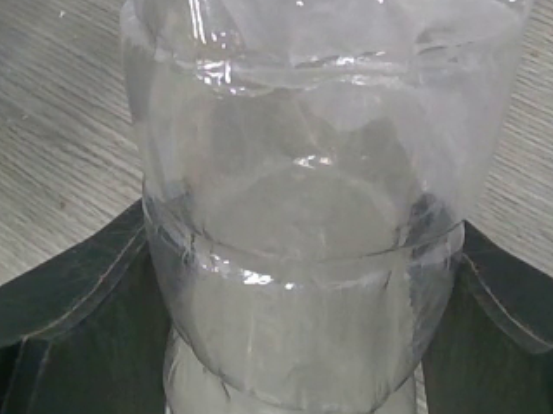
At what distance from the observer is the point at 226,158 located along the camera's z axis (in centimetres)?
12.5

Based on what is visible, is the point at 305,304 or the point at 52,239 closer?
the point at 305,304

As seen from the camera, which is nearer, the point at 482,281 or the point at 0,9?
the point at 482,281

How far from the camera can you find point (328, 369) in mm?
124

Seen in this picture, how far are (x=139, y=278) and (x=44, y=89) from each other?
0.710 feet

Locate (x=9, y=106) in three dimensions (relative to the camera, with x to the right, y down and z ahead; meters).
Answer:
(-0.118, -0.045, 0.303)

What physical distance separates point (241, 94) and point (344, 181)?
0.082 feet

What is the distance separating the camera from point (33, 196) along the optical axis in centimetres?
29.4

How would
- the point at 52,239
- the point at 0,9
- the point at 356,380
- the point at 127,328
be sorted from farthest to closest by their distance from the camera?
1. the point at 0,9
2. the point at 52,239
3. the point at 356,380
4. the point at 127,328

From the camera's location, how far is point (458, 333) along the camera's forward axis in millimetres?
103

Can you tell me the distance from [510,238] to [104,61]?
0.184 meters

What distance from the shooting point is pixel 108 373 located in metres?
0.096

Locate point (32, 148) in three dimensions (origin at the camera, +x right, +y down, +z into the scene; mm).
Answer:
(-105, -26, 297)

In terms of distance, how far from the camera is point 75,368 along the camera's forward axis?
8.3cm

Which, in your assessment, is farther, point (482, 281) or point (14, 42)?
point (14, 42)

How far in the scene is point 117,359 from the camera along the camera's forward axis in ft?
0.327

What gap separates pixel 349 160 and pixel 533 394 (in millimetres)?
62

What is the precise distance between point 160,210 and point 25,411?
6.4cm

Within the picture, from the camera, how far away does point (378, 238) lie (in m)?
0.120

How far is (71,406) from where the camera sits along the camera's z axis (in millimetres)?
83

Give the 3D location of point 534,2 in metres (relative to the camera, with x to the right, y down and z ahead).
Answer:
(0.101, -0.080, 0.253)

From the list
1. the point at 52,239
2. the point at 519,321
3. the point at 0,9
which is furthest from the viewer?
the point at 0,9

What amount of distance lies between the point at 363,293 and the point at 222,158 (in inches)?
1.38
